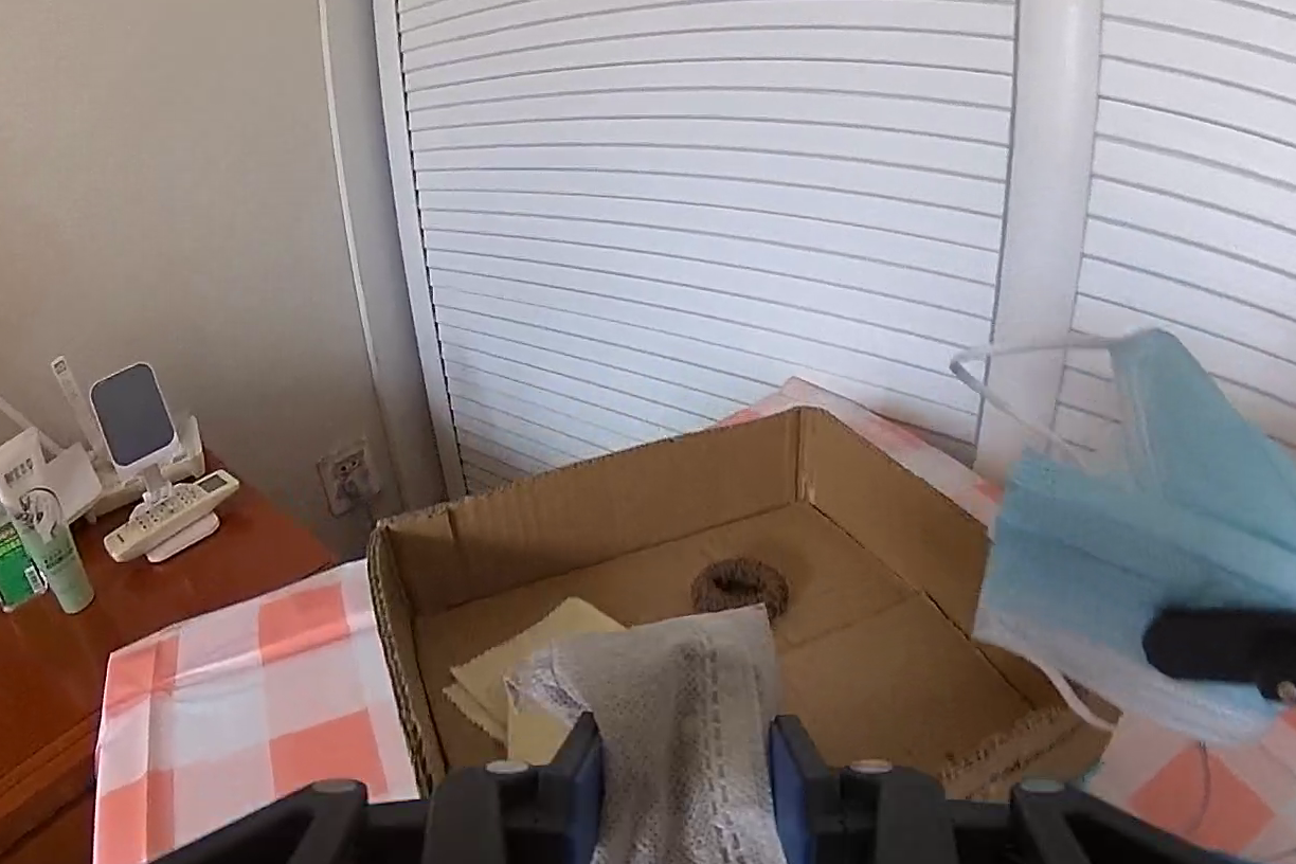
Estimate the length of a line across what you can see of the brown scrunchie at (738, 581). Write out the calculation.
Physical size ≈ 4.7 cm
Edge pixels: (694, 581), (789, 593)
Size in pixels = √((789 − 694)² + (593 − 581)²) = 96 px
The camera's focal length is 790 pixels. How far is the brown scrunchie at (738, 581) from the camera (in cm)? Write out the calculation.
Depth = focal length × physical size ÷ size in pixels = 790 × 4.7 ÷ 96 = 38.7 cm
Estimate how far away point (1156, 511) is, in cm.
14.6
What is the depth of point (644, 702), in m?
0.147
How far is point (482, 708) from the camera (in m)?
0.336
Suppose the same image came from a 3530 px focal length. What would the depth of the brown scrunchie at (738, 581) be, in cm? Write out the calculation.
Depth = focal length × physical size ÷ size in pixels = 3530 × 4.7 ÷ 96 = 172.8 cm
